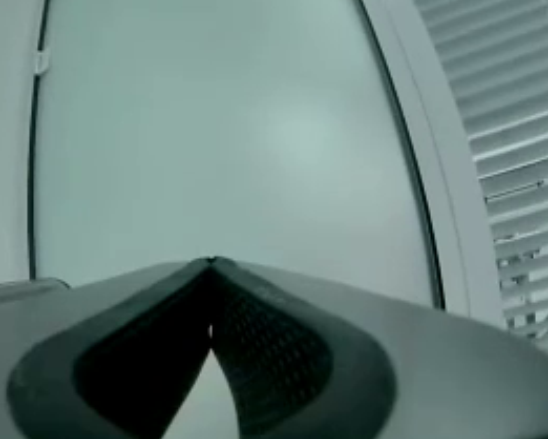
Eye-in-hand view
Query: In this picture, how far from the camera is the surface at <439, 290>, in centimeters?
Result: 36.3
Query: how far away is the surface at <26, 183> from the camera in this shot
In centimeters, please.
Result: 72.9
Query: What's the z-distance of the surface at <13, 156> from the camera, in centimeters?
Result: 74.7
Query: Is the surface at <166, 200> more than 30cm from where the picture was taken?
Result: yes
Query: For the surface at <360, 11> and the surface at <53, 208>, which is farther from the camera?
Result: surface at <53, 208>
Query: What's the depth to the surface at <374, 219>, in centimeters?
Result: 38.8
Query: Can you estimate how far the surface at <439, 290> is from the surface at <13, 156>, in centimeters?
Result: 104.4
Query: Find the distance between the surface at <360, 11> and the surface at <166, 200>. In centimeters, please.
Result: 41.8
